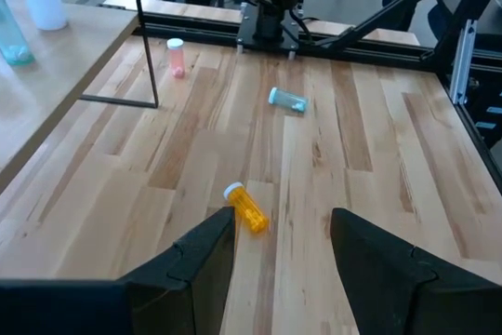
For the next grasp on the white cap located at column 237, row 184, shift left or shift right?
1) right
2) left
2
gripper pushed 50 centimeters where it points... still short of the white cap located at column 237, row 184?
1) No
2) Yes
1
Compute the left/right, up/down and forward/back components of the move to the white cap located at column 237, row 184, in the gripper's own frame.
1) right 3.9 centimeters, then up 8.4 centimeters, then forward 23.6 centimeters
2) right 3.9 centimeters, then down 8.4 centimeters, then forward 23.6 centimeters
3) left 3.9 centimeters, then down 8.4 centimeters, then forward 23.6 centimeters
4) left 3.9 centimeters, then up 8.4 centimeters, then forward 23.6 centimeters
3
